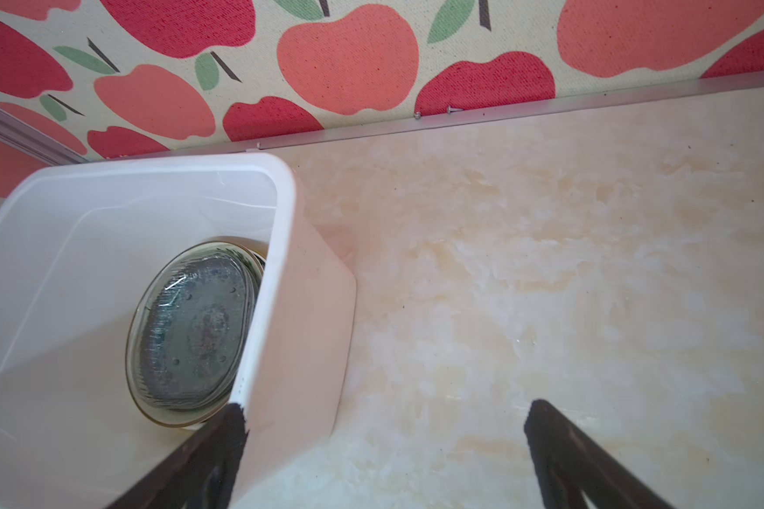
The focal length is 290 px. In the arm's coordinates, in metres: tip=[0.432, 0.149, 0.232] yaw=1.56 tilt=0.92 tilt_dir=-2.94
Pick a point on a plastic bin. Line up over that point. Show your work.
Plastic bin: pixel (87, 230)
Spot straight below the gripper: (441, 406)
Offset right in the image ~ -0.368 m
Offset up in the image ~ 0.161 m
Image right, in the arm's axes = (cos(yaw), sin(yaw)) = (cos(1.56), sin(1.56)) = (0.011, 1.000)
Image up, in the arm's axes = (-sin(yaw), cos(yaw)) = (-1.000, 0.011)
Move = offset right * image right + offset up * image up = -0.368 * (0.011, 1.000) + 0.161 * (-1.000, 0.011) = (-0.165, -0.366) m
Target = tip + move = (0.432, 0.149) + (-0.165, -0.366) = (0.267, -0.217) m
Length of the move = sqrt((-0.165)**2 + (-0.366)**2) = 0.401 m
Already lined up (within 0.02 m)? 0.401 >= 0.02, so no
